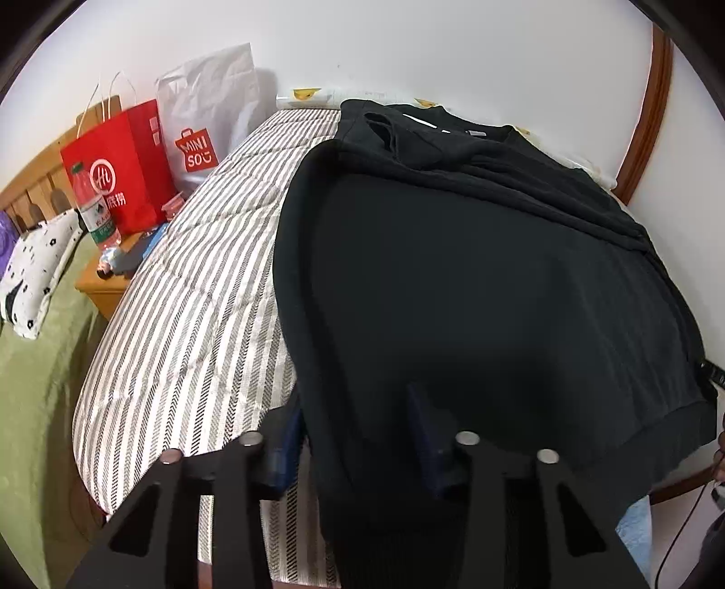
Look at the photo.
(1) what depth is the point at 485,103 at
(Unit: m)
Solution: 0.433 m
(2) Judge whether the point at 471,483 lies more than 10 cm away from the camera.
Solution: No
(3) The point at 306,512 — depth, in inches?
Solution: 3.5 in
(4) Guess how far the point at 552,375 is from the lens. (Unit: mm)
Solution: 134 mm
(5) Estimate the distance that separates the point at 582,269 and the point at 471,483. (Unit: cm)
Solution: 23.0 cm
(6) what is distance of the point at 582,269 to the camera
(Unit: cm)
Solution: 18.9 cm
